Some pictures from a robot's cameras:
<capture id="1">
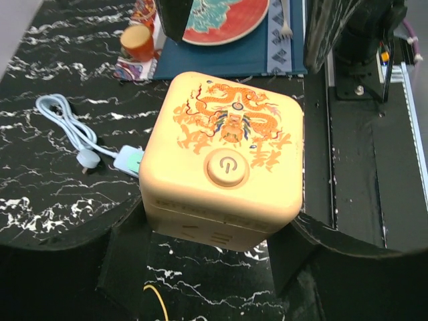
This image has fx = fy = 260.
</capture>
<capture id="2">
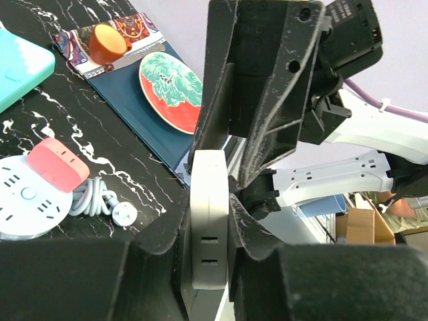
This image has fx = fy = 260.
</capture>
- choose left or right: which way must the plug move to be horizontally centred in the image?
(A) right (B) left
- (A) right
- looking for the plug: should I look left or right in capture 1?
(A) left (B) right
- (A) left
